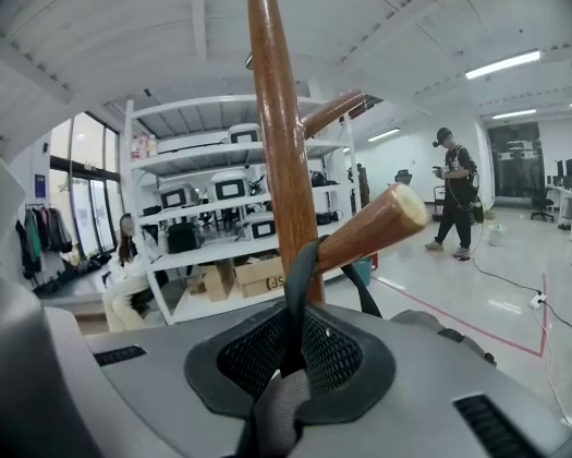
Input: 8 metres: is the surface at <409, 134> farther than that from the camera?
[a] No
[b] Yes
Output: [a] No
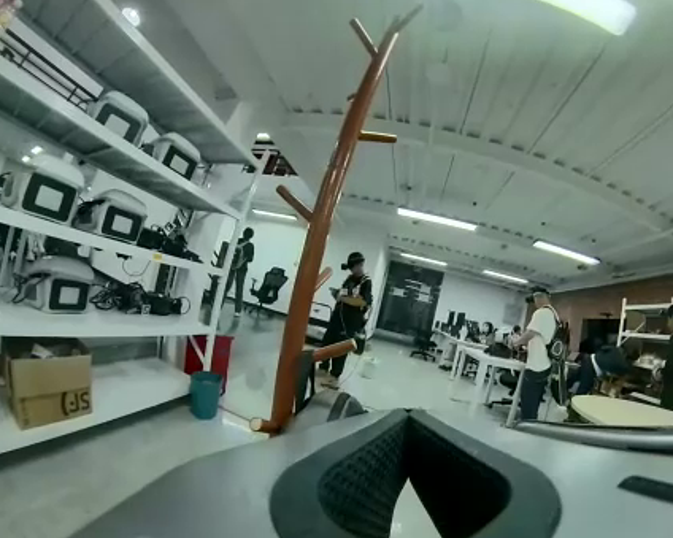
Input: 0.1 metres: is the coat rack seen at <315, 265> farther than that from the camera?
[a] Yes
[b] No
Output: [a] Yes
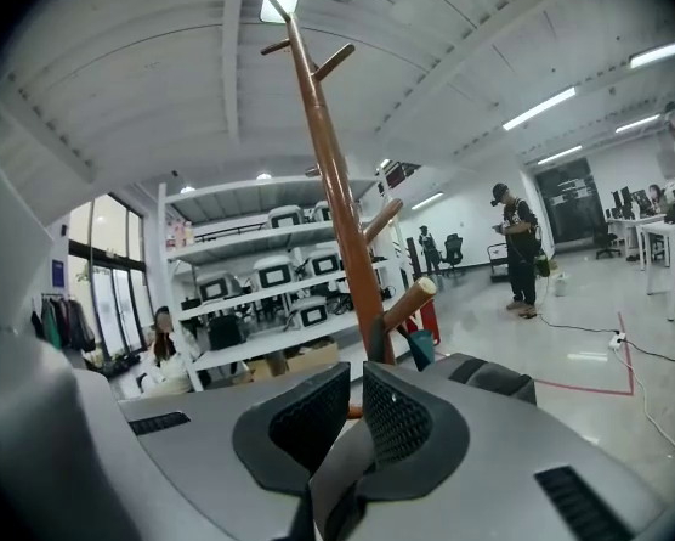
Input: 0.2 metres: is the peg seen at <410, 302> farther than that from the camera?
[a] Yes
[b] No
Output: [b] No
